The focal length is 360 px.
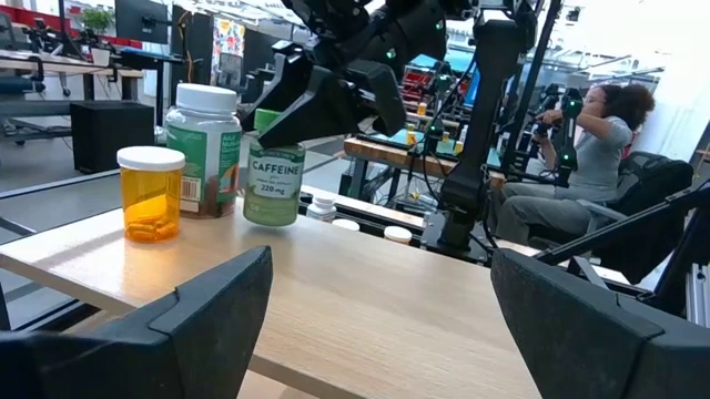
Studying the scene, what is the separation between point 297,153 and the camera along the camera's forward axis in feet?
1.030

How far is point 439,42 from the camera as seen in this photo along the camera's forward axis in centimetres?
31.7

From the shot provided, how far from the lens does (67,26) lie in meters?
3.404

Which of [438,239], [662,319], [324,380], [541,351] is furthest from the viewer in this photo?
[438,239]

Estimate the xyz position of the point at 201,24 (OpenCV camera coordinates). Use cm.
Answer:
(-158.9, -180.7, 362.6)

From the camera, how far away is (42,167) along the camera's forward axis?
8.590 feet

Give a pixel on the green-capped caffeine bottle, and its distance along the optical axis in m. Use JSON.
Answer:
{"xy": [273, 176], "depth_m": 0.309}

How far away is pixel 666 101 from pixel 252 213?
4.236m

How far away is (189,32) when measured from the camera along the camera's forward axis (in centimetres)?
357.9

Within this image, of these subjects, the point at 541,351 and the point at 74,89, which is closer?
the point at 541,351

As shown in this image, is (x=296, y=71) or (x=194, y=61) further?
(x=194, y=61)

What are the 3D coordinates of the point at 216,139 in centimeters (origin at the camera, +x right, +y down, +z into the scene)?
(-12.1, -5.4, 30.9)

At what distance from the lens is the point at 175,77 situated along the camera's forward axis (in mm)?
3618

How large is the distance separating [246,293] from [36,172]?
3.347m

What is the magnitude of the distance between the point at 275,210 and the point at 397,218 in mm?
448

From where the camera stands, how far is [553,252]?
615mm

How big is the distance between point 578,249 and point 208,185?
1.950 feet

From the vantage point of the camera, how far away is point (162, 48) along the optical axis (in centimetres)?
359.5
